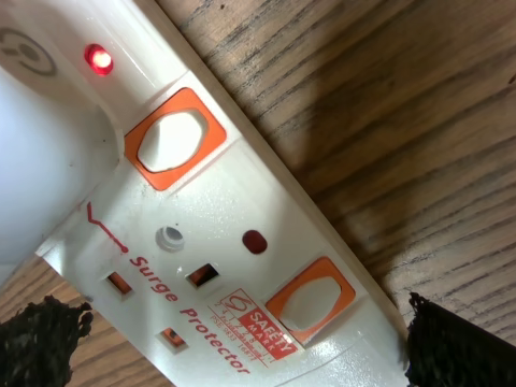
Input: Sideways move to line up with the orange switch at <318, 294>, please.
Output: right by 0.8 in
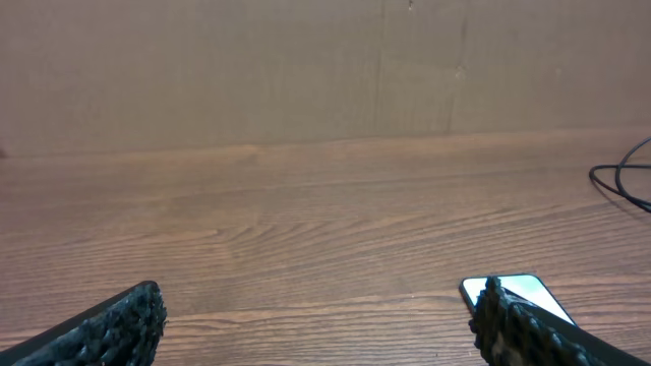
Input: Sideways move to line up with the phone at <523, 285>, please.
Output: right by 7.1 in
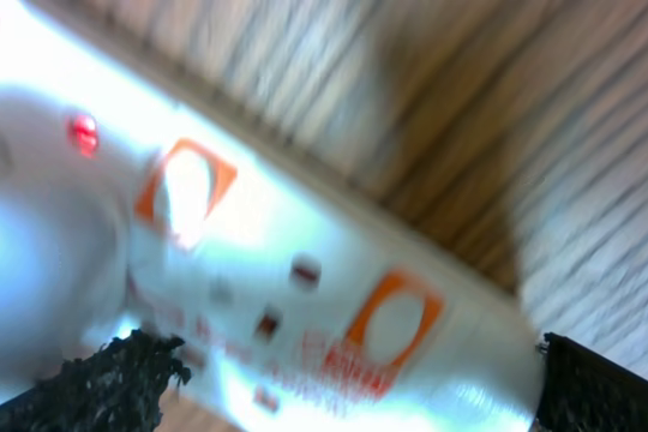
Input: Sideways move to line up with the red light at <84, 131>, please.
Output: left by 2.2 in
